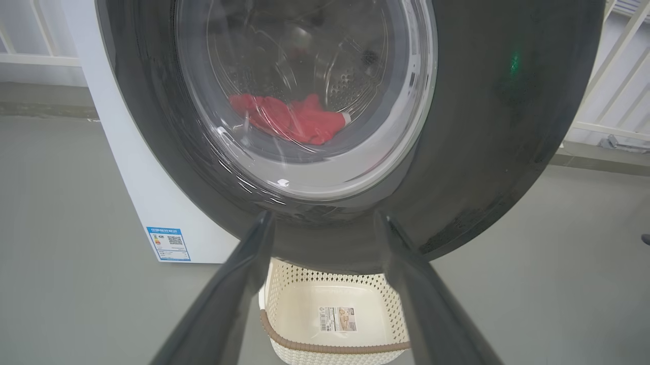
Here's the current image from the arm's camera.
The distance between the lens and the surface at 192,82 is 35 cm.
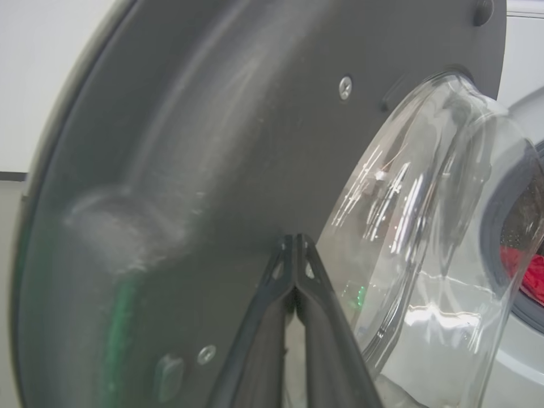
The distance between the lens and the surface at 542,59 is 29 cm.
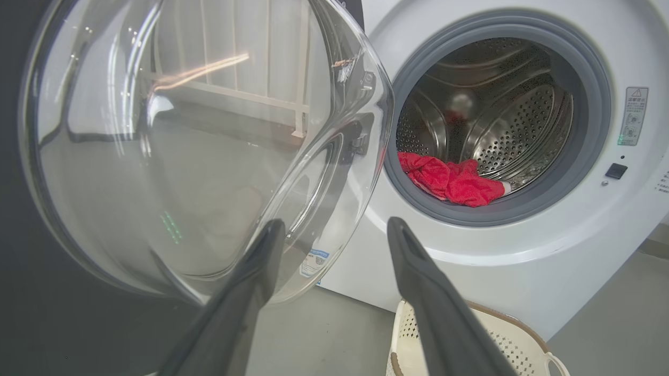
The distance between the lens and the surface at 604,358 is 61 cm.
